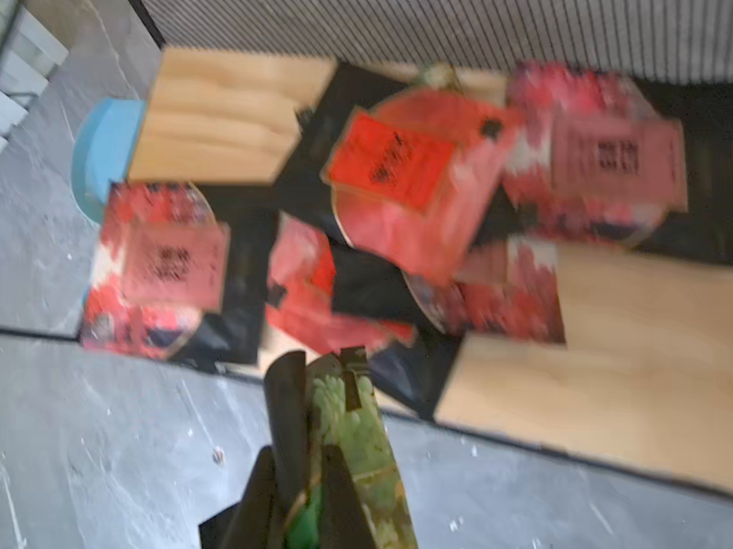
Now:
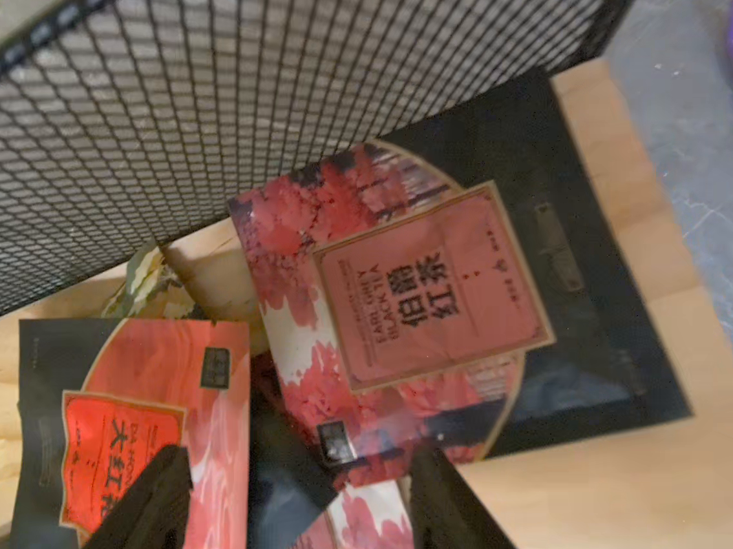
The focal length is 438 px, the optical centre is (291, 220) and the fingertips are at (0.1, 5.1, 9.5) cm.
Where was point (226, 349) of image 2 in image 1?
[501, 121]
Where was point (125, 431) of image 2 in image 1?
[405, 140]
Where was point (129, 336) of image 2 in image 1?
[424, 97]
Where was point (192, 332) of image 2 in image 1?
[477, 105]
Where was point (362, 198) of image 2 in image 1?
[603, 97]
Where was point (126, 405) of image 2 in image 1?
[410, 127]
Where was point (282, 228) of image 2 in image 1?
[544, 90]
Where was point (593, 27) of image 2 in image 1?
out of view
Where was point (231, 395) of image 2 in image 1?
[496, 144]
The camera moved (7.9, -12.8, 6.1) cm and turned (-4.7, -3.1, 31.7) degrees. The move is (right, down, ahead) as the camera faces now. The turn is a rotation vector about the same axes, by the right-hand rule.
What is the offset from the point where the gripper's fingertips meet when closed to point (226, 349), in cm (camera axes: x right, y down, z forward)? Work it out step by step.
Same point in image 1: (501, 121)
Lens distortion: small
Corrected for the turn = (501, 121) rotated by (4.7, 3.1, -31.7) degrees = (438, -27)
Disparity in y = -27 − 349 = -376 px
Pixels from centre = -27 − 220 = -247 px
Depth = (focal length × move down − pixels from centre × move ahead) / disparity = (438 × (-12.8) − (-247) × 6.1) / (-376) = (-5606.4 − (-1506.7)) / (-376) = -4099.7 / (-376) = 10.9 cm
Right of the camera ≈ -1.6 cm
Down from the camera ≈ 3.0 cm
From the fingertips = (right, down, depth) − fingertips = (-1.6, 3.0, 10.9) − (0.1, 5.1, 9.5) = (-1.7, -2.1, 1.4) cm
Would the fingertips close on that exact spot? no
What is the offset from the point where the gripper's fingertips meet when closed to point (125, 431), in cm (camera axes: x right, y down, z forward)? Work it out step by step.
Same point in image 1: (405, 140)
Lens distortion: small
Corrected for the turn = (405, 140) rotated by (4.7, 3.1, -31.7) degrees = (361, 46)
Disparity in y = 46 − 431 = -385 px
Pixels from centre = 46 − 220 = -174 px
Depth = (focal length × move down − pixels from centre × move ahead) / disparity = (438 × (-12.8) − (-174) × 6.1) / (-385) = (-5606.4 − (-1061.4)) / (-385) = -4545 / (-385) = 11.8 cm
Right of the camera ≈ -4.5 cm
Down from the camera ≈ 5.3 cm
From the fingertips = (right, down, depth) − fingertips = (-4.5, 5.3, 11.8) − (0.1, 5.1, 9.5) = (-4.6, 0.2, 2.3) cm
Would the fingertips close on that exact spot? no
